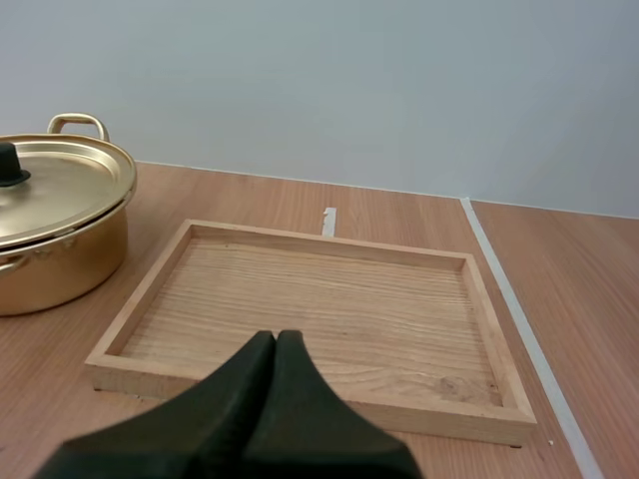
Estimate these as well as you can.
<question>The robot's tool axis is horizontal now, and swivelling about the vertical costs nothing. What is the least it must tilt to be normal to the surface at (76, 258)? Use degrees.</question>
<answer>Approx. 12 deg</answer>
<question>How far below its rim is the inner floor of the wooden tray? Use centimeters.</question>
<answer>Approx. 1.6 centimeters</answer>
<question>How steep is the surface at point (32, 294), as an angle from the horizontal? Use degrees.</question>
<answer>Approx. 79 deg</answer>
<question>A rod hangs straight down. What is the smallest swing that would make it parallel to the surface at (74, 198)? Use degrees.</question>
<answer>Approx. 80 deg</answer>
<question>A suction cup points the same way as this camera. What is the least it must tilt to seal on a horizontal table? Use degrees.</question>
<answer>Approx. 55 deg</answer>
